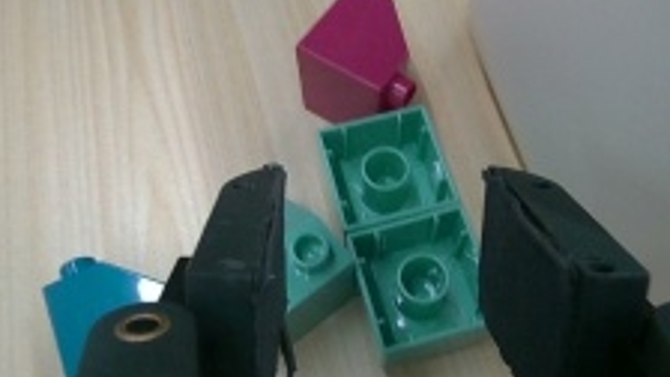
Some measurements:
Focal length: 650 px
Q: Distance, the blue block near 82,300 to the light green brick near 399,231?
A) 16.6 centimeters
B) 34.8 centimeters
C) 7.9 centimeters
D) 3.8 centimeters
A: C)
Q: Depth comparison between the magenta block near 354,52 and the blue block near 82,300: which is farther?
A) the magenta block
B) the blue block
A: A)
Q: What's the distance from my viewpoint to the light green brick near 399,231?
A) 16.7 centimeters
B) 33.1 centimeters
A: A)
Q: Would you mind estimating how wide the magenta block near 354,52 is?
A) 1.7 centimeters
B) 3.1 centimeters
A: B)
